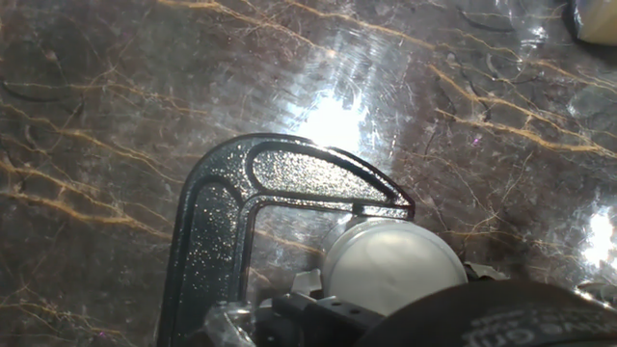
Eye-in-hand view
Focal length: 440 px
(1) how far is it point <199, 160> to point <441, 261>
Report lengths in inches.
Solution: around 6.3 inches
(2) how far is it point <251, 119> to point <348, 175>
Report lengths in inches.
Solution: around 2.9 inches
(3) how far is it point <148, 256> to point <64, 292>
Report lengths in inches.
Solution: around 2.3 inches
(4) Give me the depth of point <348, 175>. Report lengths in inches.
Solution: around 10.2 inches
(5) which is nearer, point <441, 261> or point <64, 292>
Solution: point <441, 261>
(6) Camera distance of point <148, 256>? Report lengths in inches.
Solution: around 10.8 inches
